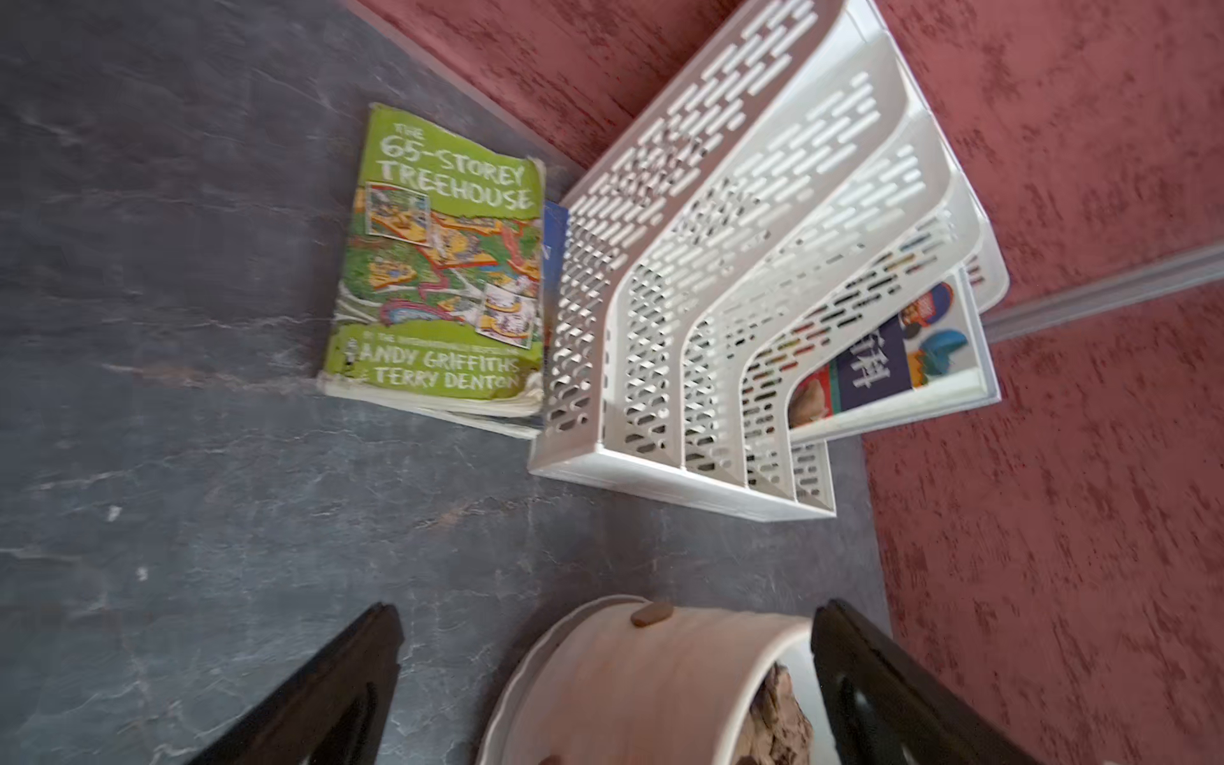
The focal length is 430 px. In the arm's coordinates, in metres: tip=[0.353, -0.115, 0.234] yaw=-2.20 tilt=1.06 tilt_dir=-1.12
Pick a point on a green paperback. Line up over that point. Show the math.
Green paperback: at (444, 264)
Going straight down, the gripper lands at: (364, 597)
Offset right in the image ≈ 0.000 m
Offset up in the image ≈ 0.194 m
Image right, in the arm's axes = (cos(yaw), sin(yaw)) = (cos(-2.20), sin(-2.20)) = (-0.589, -0.808)
Image up, in the arm's axes = (-sin(yaw), cos(yaw)) = (0.808, -0.589)
Move = offset right × image right + offset up × image up = 0.000 × (-0.589, -0.808) + 0.194 × (0.808, -0.589) = (0.157, -0.114) m
Goal = tip + move = (0.353, -0.115) + (0.157, -0.114) = (0.510, -0.229) m
Distance to move = √(0.157² + (-0.114)²) = 0.194 m
Lined up already (within 0.02 m)? 0.194 ≥ 0.02, so no
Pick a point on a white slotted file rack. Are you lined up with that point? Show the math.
White slotted file rack: at (662, 370)
Going straight down, the gripper lands at: (364, 597)
Offset right in the image ≈ 0.185 m
Offset up in the image ≈ 0.163 m
Image right, in the arm's axes = (cos(yaw), sin(yaw)) = (cos(-2.20), sin(-2.20)) = (-0.589, -0.808)
Image up, in the arm's axes = (-sin(yaw), cos(yaw)) = (0.808, -0.589)
Move = offset right × image right + offset up × image up = 0.185 × (-0.589, -0.808) + 0.163 × (0.808, -0.589) = (0.023, -0.245) m
Goal = tip + move = (0.353, -0.115) + (0.023, -0.245) = (0.376, -0.360) m
Distance to move = √(0.023² + (-0.245)²) = 0.246 m
Lined up (within 0.02 m)? 0.246 ≥ 0.02, so no
